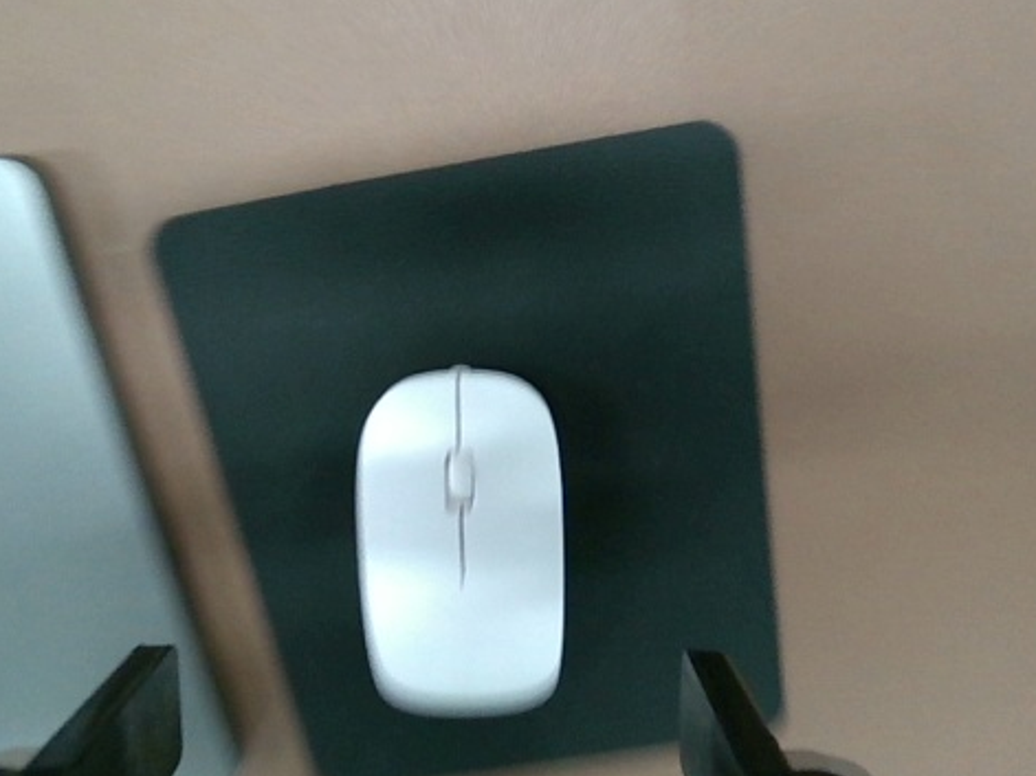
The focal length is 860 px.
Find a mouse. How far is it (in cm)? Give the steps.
Pixel: (458, 447)
Edge pixels: (357, 540), (561, 540)
Size in pixels = 561 - 357 = 204 px
Physical size ≈ 6.0 cm
Distance = focal length * physical size / size in pixels = 860 * 6.0 / 204 = 25.3 cm
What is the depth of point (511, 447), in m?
0.247
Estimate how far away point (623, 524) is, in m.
0.265
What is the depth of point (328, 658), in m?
0.280
